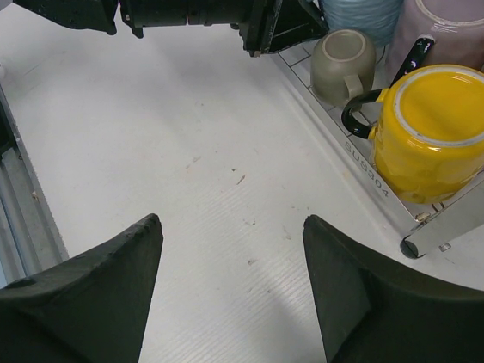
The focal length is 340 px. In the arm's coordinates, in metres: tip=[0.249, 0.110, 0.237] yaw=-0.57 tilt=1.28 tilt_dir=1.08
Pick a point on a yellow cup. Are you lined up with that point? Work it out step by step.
Yellow cup: pixel (444, 120)
Going straight down, the gripper lands at: (284, 277)
Offset right in the image: about 0.129 m
Offset up in the image: about 0.088 m
Image right, in the arm's axes = (cos(yaw), sin(yaw)) = (cos(-0.57), sin(-0.57)) = (0.842, -0.540)
Image up, in the arm's axes = (-sin(yaw), cos(yaw)) = (0.540, 0.842)
Move = offset right * image right + offset up * image up = 0.129 * (0.842, -0.540) + 0.088 * (0.540, 0.842) = (0.156, 0.004) m
Goal = tip + move = (0.249, 0.110) + (0.156, 0.004) = (0.405, 0.114) m
Distance to move = sqrt(0.156^2 + 0.004^2) = 0.156 m
Lined up (within 0.02 m)? 0.156 >= 0.02, so no
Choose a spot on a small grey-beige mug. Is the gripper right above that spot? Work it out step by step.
Small grey-beige mug: pixel (344, 55)
Going straight down, the gripper lands at: (284, 277)
Offset right in the image: about 0.076 m
Offset up in the image: about 0.190 m
Image right, in the arm's axes = (cos(yaw), sin(yaw)) = (cos(-0.57), sin(-0.57)) = (0.842, -0.540)
Image up, in the arm's axes = (-sin(yaw), cos(yaw)) = (0.540, 0.842)
Move = offset right * image right + offset up * image up = 0.076 * (0.842, -0.540) + 0.190 * (0.540, 0.842) = (0.167, 0.119) m
Goal = tip + move = (0.249, 0.110) + (0.167, 0.119) = (0.416, 0.229) m
Distance to move = sqrt(0.167^2 + 0.119^2) = 0.205 m
Lined up (within 0.02 m)? 0.205 >= 0.02, so no
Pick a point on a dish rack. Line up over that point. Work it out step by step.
Dish rack: pixel (428, 227)
Going straight down, the gripper lands at: (284, 277)
Offset right in the image: about 0.124 m
Offset up in the image: about 0.027 m
Image right, in the arm's axes = (cos(yaw), sin(yaw)) = (cos(-0.57), sin(-0.57)) = (0.842, -0.540)
Image up, in the arm's axes = (-sin(yaw), cos(yaw)) = (0.540, 0.842)
Move = offset right * image right + offset up * image up = 0.124 * (0.842, -0.540) + 0.027 * (0.540, 0.842) = (0.119, -0.044) m
Goal = tip + move = (0.249, 0.110) + (0.119, -0.044) = (0.368, 0.066) m
Distance to move = sqrt(0.119^2 + (-0.044)^2) = 0.127 m
Lined up before moving (within 0.02 m)? 0.127 >= 0.02, so no
